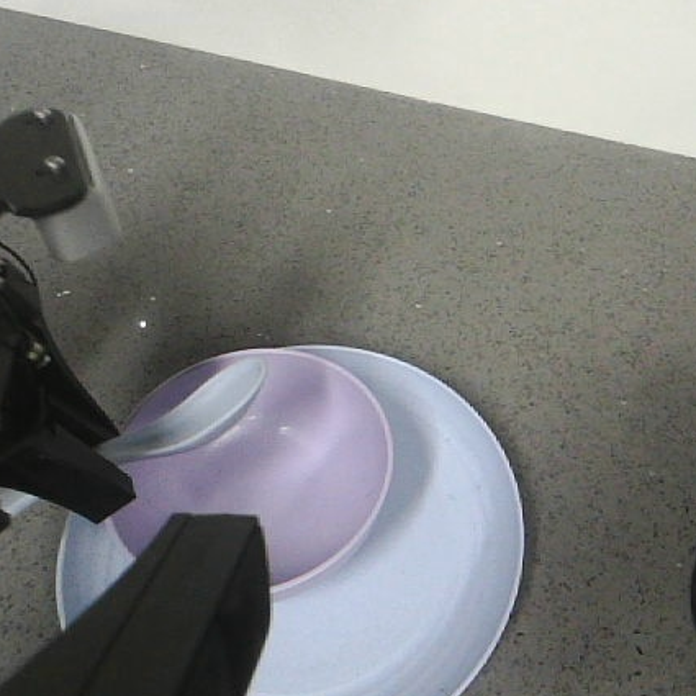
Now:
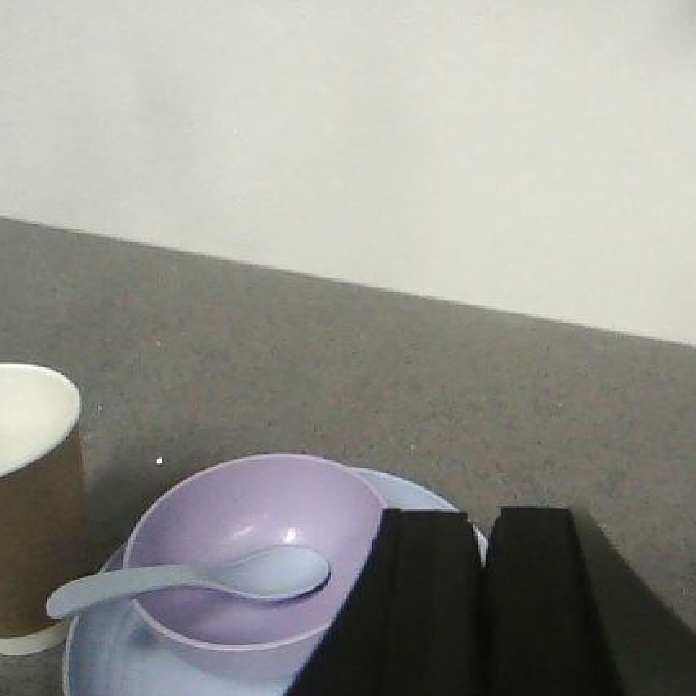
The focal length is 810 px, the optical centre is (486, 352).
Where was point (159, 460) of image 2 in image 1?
[143, 324]
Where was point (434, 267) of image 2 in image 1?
[443, 68]
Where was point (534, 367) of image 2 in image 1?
[556, 200]
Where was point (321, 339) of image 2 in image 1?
[315, 164]
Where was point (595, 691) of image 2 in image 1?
on the gripper
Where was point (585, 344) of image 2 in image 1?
[616, 167]
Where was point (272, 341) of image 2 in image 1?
[259, 167]
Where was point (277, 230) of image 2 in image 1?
[256, 17]
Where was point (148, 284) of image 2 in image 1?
[112, 87]
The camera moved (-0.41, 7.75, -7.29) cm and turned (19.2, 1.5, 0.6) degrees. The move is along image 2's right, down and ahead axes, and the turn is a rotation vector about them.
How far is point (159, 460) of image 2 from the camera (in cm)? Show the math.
In image 1: (143, 324)
Lens distortion: small
With the camera's turn undone = (143, 324) rotated by (-19.2, -1.5, -0.6) degrees = (102, 608)
Shift in y = 608 - 460 = 148 px
Pixels from centre = 608 - 352 = 256 px
Depth = (focal length · move down - pixels from centre · move ahead) / shift = (810 · 7.75 - 256 · (-7.29)) / 148 = (6277.5 - (-1866.24)) / 148 = 8143.74 / 148 = 55.0 cm
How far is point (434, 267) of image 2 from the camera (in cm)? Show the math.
In image 1: (443, 68)
Lens distortion: small
With the camera's turn undone = (443, 68) rotated by (-19.2, -1.5, -0.6) degrees = (423, 351)
Shift in y = 351 - 267 = 84 px
Pixels from centre = 351 - 352 = -1 px
Depth = (focal length · move down - pixels from centre · move ahead) / shift = (810 · 7.75 - (-1) · (-7.29)) / 84 = (6277.5 - 7.29) / 84 = 6270.21 / 84 = 74.6 cm
